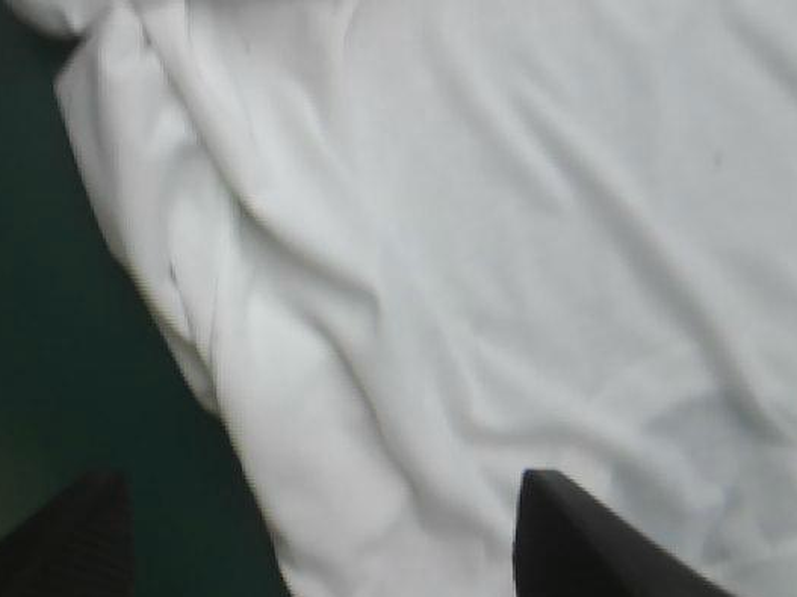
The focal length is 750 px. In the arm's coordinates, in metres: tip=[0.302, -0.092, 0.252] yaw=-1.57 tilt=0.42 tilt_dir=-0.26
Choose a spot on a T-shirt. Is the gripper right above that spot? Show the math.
T-shirt: pixel (480, 227)
Where the gripper would land: (280, 431)
Offset right in the picture ≈ 0.083 m
Offset up in the picture ≈ 0.076 m
Picture right, in the arm's axes = (cos(yaw), sin(yaw)) = (cos(-1.57), sin(-1.57)) = (0.001, -1.000)
Picture up, in the arm's axes = (-sin(yaw), cos(yaw)) = (1.000, 0.001)
Move = offset right × picture right + offset up × picture up = 0.083 × (0.001, -1.000) + 0.076 × (1.000, 0.001) = (0.076, -0.083) m
New position = tip + move = (0.302, -0.092) + (0.076, -0.083) = (0.378, -0.175) m
Distance to move = √(0.076² + (-0.083)²) = 0.113 m
Lined up (within 0.02 m)? 0.113 ≥ 0.02, so no
